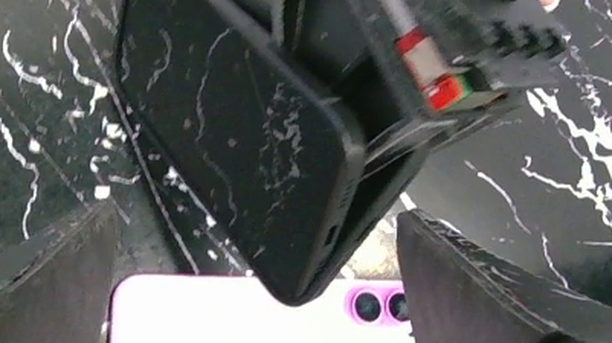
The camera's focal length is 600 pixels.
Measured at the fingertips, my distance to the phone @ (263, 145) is 40 millimetres.
